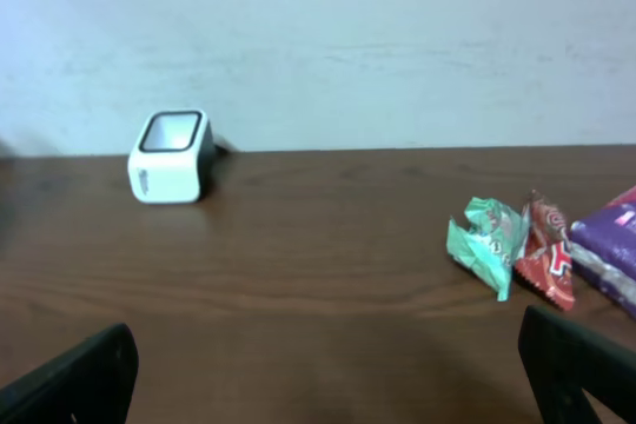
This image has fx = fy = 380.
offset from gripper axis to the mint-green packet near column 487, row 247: Right by 5.6 inches, down by 3.6 inches.
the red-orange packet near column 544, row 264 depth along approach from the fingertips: 7.5 inches.
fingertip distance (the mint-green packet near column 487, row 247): 10.6 inches.
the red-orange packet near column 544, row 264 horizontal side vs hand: Right.
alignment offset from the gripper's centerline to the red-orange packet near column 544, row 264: Right by 7.2 inches, down by 3.8 inches.
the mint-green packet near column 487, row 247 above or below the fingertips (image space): Above.
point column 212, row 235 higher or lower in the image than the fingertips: Higher.
